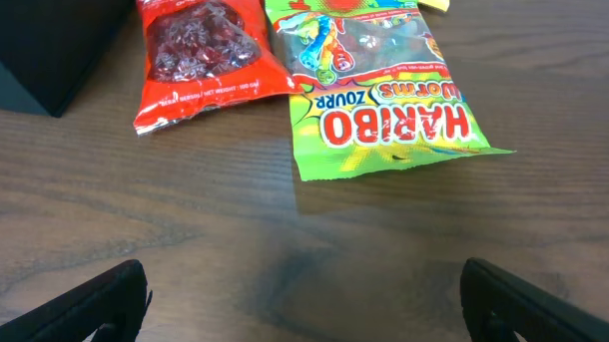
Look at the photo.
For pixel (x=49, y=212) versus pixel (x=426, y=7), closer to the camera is pixel (x=49, y=212).
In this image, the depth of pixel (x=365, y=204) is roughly 204 mm.
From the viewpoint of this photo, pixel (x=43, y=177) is 194 mm away.
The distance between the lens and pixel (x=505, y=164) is 230 mm.
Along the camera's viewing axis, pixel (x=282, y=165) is 213 mm out.
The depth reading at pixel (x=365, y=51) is 246 mm.
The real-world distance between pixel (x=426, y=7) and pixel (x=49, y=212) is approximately 352 mm.
